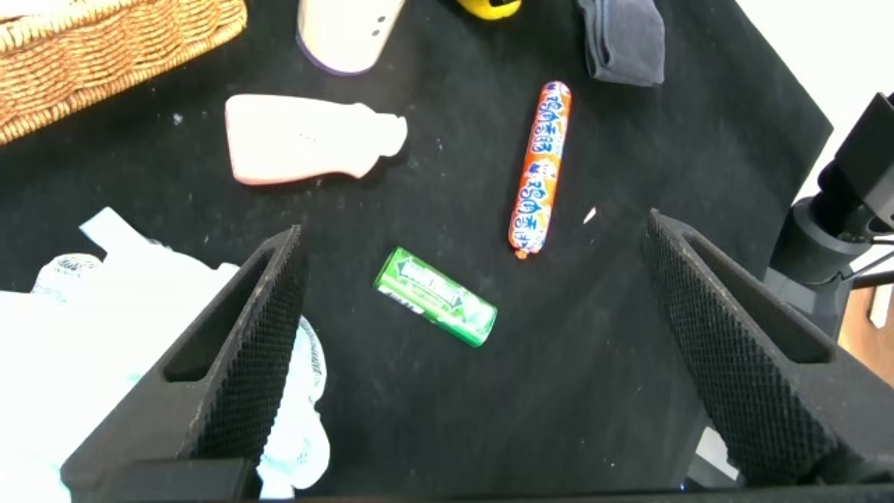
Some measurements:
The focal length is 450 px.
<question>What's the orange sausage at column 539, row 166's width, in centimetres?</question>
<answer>2.9 centimetres</answer>
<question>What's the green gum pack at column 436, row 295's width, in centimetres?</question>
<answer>2.8 centimetres</answer>
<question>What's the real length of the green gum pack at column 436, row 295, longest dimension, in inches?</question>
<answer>3.2 inches</answer>
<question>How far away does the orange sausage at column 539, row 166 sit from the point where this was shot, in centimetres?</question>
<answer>35.2 centimetres</answer>
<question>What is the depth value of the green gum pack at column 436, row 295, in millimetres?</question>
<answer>290 millimetres</answer>
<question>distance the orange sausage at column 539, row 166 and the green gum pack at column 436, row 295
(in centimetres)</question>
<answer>13.8 centimetres</answer>
